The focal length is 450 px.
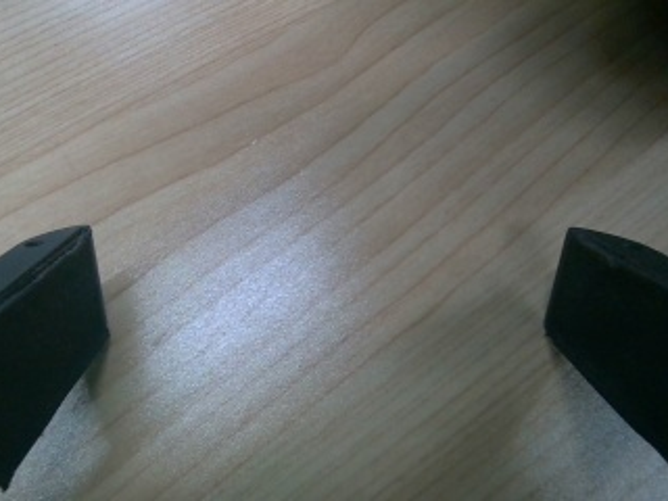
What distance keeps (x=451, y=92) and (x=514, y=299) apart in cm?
5.8

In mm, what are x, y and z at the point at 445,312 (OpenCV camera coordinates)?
(24, 14, 102)

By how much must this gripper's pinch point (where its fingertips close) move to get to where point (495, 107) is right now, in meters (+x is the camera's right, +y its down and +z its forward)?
(0.042, -0.040, 0.013)

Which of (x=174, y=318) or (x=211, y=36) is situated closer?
(x=174, y=318)

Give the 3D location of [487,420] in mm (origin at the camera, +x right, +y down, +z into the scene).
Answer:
(31, 35, 95)

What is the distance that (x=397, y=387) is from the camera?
0.095m

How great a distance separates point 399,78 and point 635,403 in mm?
93

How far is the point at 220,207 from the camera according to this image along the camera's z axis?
0.107 meters

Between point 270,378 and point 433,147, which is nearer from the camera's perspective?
point 270,378

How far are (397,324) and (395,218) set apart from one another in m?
0.026

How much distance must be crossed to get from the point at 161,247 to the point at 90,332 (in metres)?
0.029

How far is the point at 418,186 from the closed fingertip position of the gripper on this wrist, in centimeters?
2.7

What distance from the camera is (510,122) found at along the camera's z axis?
12.3cm

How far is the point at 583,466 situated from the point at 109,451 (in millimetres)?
94

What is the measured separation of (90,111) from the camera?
0.375ft

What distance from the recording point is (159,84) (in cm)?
11.9

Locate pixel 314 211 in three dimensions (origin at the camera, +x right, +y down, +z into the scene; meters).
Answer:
(-0.005, -0.009, 0.109)

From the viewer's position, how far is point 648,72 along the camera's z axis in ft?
0.439

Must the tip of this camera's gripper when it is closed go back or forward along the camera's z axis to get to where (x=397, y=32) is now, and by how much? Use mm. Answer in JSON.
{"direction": "forward", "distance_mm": 21}

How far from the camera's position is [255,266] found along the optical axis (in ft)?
0.336

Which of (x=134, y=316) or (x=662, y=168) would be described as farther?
(x=662, y=168)

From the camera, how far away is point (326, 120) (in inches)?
4.68

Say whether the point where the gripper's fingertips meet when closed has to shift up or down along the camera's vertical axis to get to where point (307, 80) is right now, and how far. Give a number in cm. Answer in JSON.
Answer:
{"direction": "up", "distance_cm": 4.8}

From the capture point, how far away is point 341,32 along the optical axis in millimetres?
131
